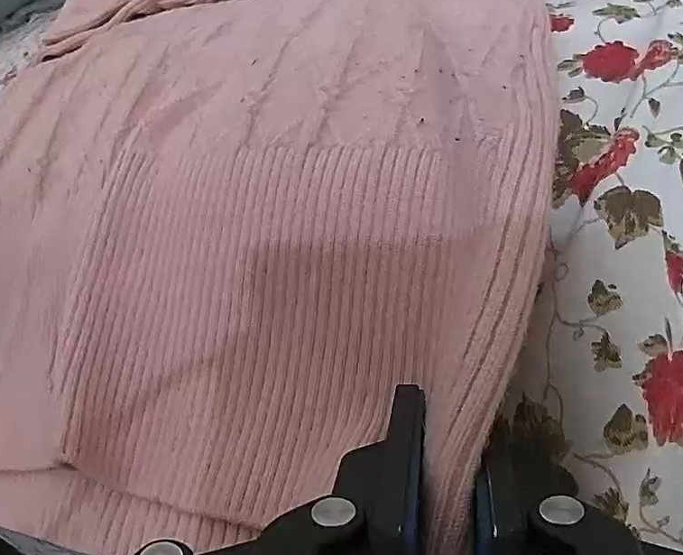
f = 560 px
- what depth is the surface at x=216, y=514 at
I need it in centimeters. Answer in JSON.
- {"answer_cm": 12.2}
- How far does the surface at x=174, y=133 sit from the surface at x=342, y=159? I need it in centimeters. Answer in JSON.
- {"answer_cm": 6.6}
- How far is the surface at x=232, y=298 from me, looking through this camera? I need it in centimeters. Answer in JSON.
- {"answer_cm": 14.0}
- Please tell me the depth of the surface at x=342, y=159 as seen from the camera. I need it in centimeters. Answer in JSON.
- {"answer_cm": 14.2}
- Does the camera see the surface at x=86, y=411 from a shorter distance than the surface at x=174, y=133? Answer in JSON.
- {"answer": true}
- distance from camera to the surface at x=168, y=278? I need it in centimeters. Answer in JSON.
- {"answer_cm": 14.9}
